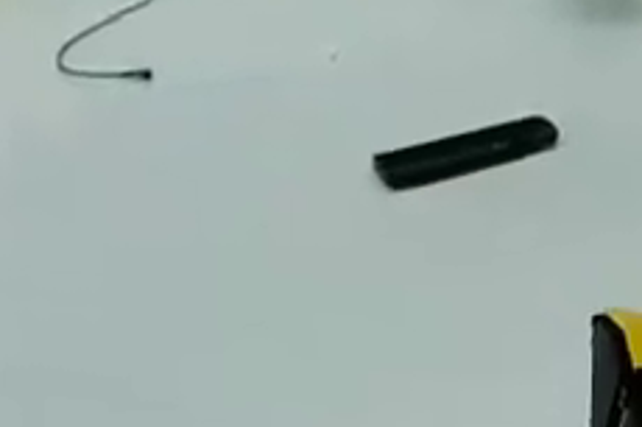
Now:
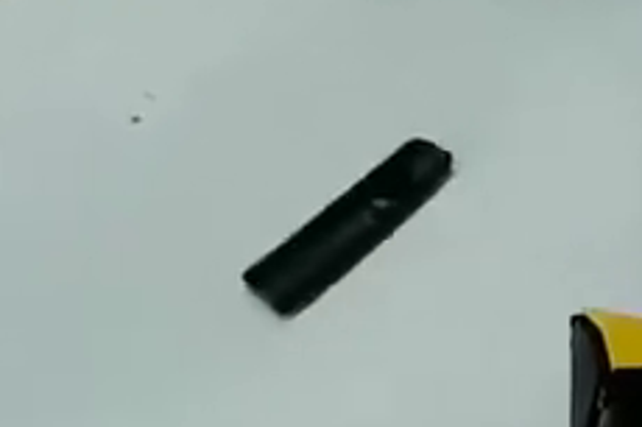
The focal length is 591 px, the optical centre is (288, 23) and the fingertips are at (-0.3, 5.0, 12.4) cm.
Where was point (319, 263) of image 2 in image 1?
[435, 165]
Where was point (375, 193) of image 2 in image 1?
[495, 138]
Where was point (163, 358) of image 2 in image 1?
[289, 191]
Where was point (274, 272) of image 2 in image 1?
[400, 160]
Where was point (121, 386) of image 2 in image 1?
[248, 199]
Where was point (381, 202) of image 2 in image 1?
[497, 145]
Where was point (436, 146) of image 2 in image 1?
[552, 125]
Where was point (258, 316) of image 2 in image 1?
[373, 185]
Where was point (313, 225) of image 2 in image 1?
[441, 142]
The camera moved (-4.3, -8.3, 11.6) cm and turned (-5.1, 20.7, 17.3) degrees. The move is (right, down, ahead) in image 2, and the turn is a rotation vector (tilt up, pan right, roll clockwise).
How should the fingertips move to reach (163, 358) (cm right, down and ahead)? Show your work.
Match in image 1: (289, 191)
Lens distortion: too large to triangulate
Estimated depth ≈ 28.3 cm
Right of the camera ≈ -6.9 cm
Down from the camera ≈ 18.4 cm
Offset = (right, down, depth) − fingertips = (-6.9, 18.4, 28.3) − (-0.3, 5.0, 12.4) = (-6.6, 13.4, 15.9) cm
Between the fingers? no
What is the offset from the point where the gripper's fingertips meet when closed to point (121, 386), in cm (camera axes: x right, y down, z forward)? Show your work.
Match in image 1: (248, 199)
Lens distortion: too large to triangulate
Estimated depth ≈ 26.8 cm
Right of the camera ≈ -9.1 cm
Down from the camera ≈ 19.7 cm
Offset = (right, down, depth) − fingertips = (-9.1, 19.7, 26.8) − (-0.3, 5.0, 12.4) = (-8.8, 14.7, 14.4) cm
Between the fingers? no
